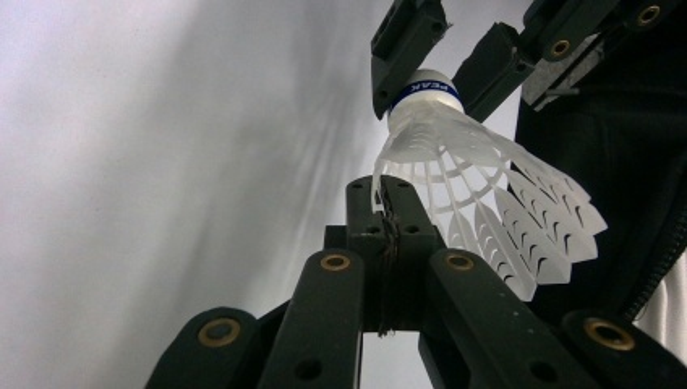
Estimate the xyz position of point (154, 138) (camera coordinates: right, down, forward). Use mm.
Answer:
(-83, -25, 155)

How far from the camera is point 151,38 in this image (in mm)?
161

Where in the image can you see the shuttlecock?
[477,187]

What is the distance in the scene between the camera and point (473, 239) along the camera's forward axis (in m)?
0.11

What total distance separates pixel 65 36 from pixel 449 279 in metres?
0.18

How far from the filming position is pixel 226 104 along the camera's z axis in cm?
16.8

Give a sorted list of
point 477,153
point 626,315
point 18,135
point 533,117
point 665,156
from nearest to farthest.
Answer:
point 477,153, point 18,135, point 626,315, point 665,156, point 533,117

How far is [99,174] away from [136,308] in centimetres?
5.8

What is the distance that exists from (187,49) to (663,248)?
0.24 meters

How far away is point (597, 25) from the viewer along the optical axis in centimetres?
10.2

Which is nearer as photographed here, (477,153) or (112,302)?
(477,153)

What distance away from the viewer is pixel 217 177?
0.16 meters

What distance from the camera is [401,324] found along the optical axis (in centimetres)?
8.6

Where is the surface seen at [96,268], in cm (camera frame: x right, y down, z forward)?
(-9.9, 2.9, 14.0)

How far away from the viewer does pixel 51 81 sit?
0.476 feet

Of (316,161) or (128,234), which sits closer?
(128,234)

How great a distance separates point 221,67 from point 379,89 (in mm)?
92

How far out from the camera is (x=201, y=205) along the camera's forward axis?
0.16 meters
